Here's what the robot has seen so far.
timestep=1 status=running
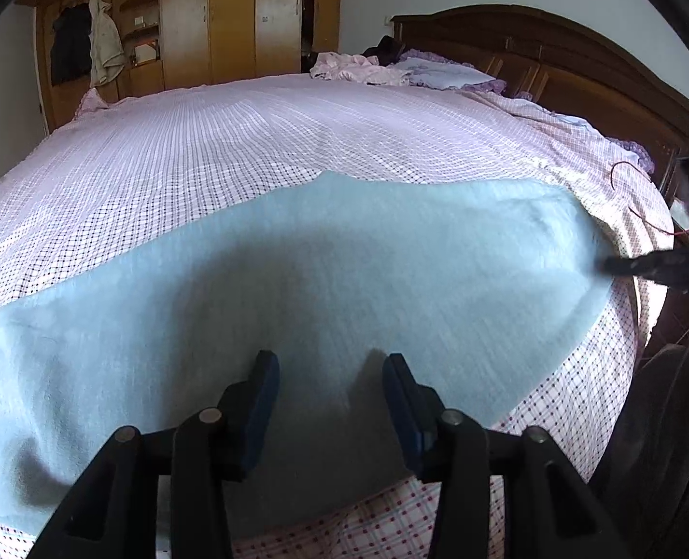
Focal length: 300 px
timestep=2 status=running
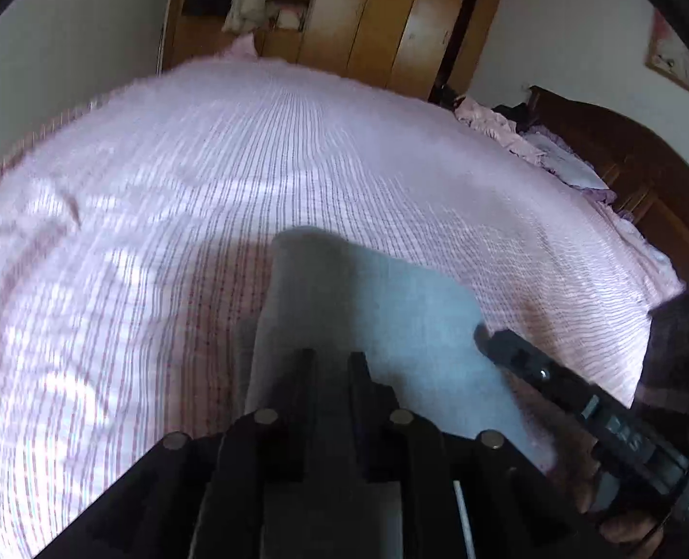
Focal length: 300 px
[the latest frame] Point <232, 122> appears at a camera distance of 387 mm.
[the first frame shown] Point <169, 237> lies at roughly 165 mm from the camera.
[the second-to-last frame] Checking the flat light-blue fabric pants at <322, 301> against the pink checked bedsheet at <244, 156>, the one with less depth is the flat light-blue fabric pants.
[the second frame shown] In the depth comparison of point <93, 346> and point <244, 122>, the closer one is point <93, 346>.
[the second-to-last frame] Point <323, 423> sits 98 mm from the camera.
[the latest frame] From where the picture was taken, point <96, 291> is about 147 mm away.
